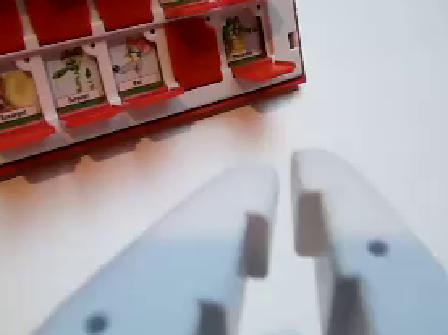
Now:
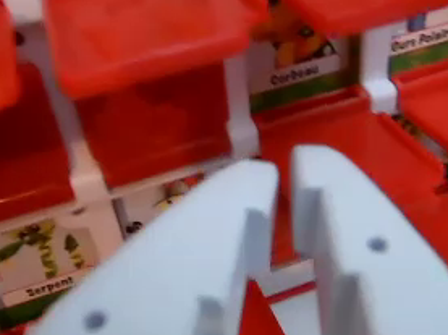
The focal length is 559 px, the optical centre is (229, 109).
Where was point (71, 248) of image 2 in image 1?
[88, 75]
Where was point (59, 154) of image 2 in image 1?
[87, 11]
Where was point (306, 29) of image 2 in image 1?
out of view
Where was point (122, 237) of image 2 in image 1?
[111, 67]
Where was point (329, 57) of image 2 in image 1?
out of view
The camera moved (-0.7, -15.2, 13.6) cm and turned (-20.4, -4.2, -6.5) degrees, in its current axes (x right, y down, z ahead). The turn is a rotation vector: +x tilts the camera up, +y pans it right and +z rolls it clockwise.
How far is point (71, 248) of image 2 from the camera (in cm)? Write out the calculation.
Match in image 1: (88, 75)
Lens distortion: small
Corrected for the turn = (88, 75) rotated by (20.4, 4.2, 6.5) degrees = (137, -151)
Disparity in y = -151 − 248 = -399 px
Pixels from centre = -151 − 109 = -260 px
Depth = (focal length × move down − pixels from centre × move ahead) / disparity = (559 × (-15.2) − (-260) × 13.6) / (-399) = (-8496.8 − (-3536)) / (-399) = -4960.8 / (-399) = 12.4 cm
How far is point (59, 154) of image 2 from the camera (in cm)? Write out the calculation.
Match in image 1: (87, 11)
Lens distortion: small
Corrected for the turn = (87, 11) rotated by (20.4, 4.2, 6.5) degrees = (139, -230)
Disparity in y = -230 − 154 = -384 px
Pixels from centre = -230 − 109 = -339 px
Depth = (focal length × move down − pixels from centre × move ahead) / disparity = (559 × (-15.2) − (-339) × 13.6) / (-384) = (-8496.8 − (-4610.4)) / (-384) = -3886.4 / (-384) = 10.1 cm
